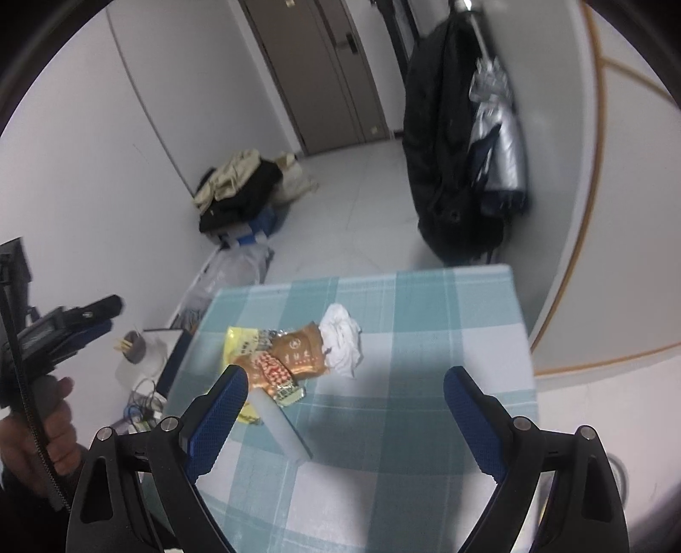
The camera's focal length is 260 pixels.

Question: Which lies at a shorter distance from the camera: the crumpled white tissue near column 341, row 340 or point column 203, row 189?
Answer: Looks like the crumpled white tissue near column 341, row 340.

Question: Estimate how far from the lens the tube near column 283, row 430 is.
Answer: About 8.5 inches from the camera.

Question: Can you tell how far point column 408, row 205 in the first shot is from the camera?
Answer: It's 46.7 inches away.

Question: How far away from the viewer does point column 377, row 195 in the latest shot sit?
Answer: 52.3 inches, roughly.

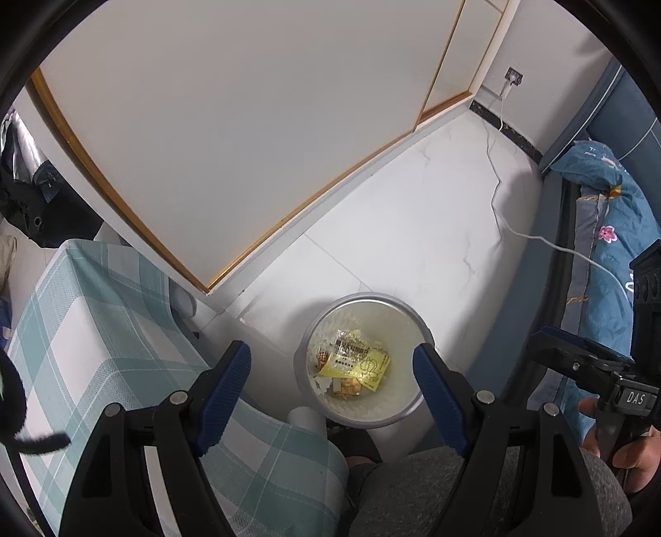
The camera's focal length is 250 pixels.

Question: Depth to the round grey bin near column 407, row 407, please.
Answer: 12.1 inches, roughly.

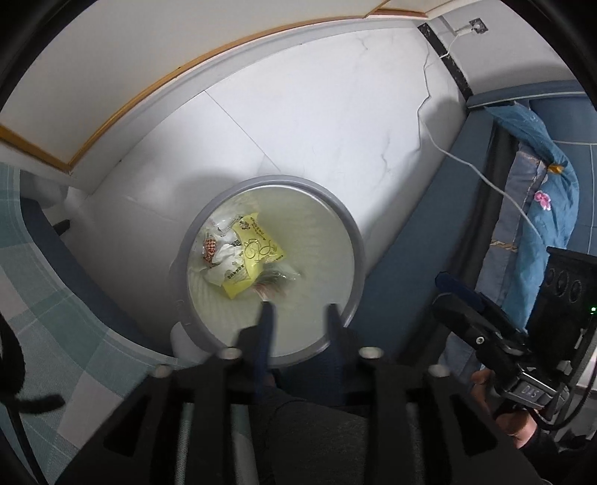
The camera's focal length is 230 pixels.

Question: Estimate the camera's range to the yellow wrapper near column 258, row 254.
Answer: Roughly 15.3 inches.

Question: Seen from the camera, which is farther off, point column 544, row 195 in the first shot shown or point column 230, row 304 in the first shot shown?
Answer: Point column 230, row 304 in the first shot shown is the more distant one.

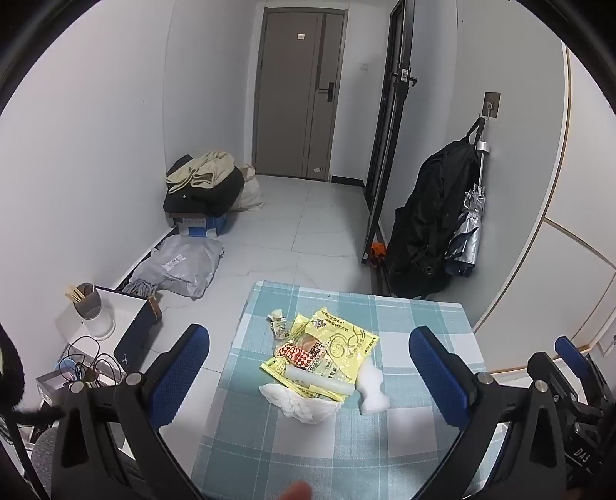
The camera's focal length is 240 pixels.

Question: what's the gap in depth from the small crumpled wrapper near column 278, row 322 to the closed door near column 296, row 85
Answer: Depth difference is 59.2 inches.

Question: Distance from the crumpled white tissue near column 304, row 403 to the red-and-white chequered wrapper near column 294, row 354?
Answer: Estimated: 2.7 inches.

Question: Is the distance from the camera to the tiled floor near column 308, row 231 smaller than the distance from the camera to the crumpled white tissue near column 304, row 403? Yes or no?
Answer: no

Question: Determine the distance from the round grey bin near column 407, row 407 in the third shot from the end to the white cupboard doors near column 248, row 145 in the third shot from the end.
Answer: Roughly 16.4 inches.

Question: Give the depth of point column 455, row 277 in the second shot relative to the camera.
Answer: The camera is 25.6 inches from point column 455, row 277 in the second shot.

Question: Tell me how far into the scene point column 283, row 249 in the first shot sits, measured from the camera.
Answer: 48.7 inches, roughly.

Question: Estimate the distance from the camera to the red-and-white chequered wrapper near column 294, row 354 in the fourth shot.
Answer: Looks like 11.9 inches.

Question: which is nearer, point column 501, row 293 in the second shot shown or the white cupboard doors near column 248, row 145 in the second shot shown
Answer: The white cupboard doors near column 248, row 145 in the second shot shown is closer to the camera.

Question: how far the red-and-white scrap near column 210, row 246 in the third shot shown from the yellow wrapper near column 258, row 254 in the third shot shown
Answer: roughly 3.3 inches

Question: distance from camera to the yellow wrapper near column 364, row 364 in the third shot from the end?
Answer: Somewhere near 19.9 inches.

